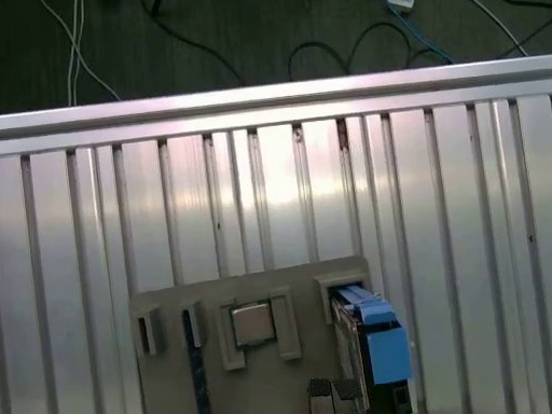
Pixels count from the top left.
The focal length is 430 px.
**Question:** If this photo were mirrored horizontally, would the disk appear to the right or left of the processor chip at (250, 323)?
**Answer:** Left.

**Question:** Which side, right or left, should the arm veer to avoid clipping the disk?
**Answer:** Left.

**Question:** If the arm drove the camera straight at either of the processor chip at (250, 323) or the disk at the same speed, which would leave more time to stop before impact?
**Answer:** The processor chip.

